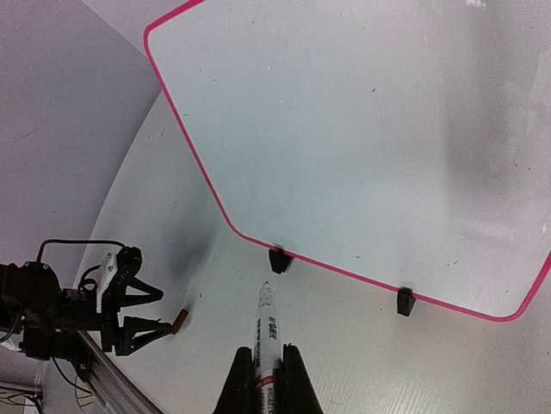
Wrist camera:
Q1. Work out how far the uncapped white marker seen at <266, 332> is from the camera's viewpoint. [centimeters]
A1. 10.4

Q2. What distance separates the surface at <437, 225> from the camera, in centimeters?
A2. 18.5

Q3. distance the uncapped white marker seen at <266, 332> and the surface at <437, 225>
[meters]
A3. 0.148

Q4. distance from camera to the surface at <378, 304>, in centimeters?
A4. 28.6

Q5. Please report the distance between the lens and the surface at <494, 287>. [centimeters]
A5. 18.0

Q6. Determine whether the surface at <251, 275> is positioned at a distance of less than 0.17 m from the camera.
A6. No.

